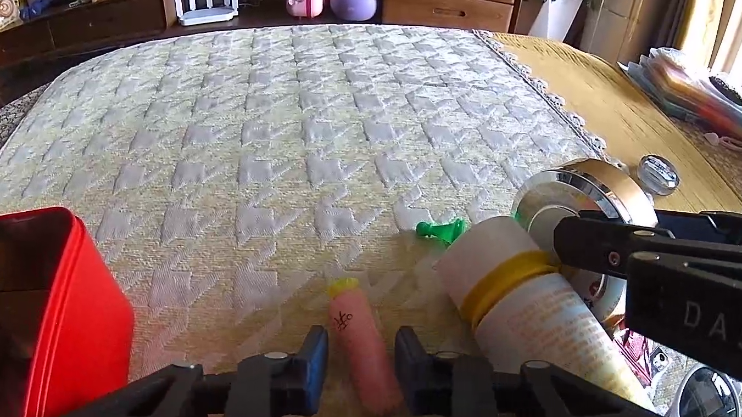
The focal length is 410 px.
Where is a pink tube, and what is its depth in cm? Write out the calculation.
Position in the image: (372, 376)
Edge pixels: (346, 353), (382, 339)
Size in pixels = √((382 - 346)² + (353 - 339)²) = 39 px
Actual size ≈ 1.5 cm
Distance = focal length · actual size / size in pixels = 410 · 1.5 / 39 = 15.8 cm
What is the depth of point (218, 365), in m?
0.160
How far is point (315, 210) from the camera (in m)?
0.226
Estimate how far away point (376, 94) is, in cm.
32.4
